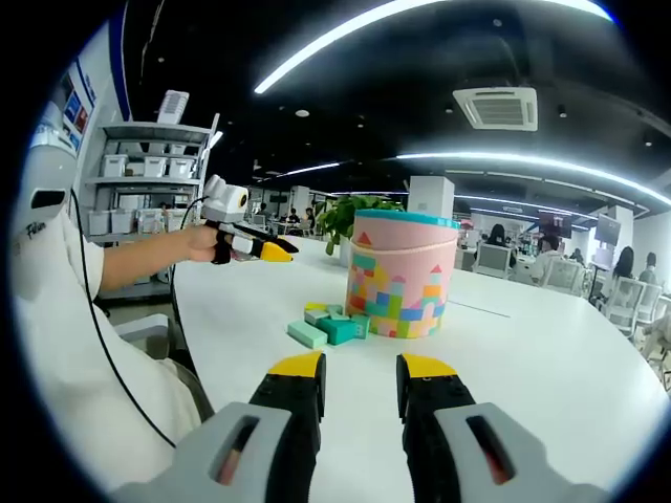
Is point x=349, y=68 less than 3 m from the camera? Yes.
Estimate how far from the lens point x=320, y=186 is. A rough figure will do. Looking through the camera, point x=320, y=186 is about 5.7 m away.
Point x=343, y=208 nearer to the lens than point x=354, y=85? Yes.
